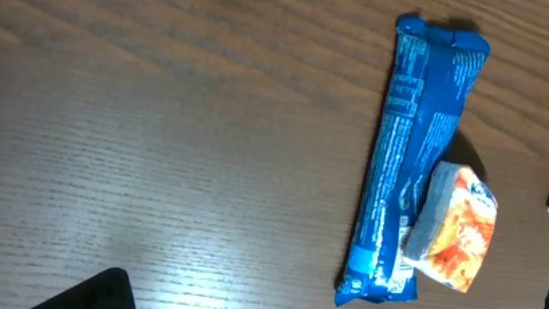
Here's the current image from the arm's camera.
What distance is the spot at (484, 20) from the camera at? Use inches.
About 10.9 in.
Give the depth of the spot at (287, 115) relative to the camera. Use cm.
Somewhere near 27.6 cm.
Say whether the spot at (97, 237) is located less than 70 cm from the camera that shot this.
Yes.
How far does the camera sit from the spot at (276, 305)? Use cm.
The spot at (276, 305) sits about 31.0 cm away.
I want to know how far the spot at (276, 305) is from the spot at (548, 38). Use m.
Close to 0.274 m.
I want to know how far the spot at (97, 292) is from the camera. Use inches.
Somewhere near 3.7 in.
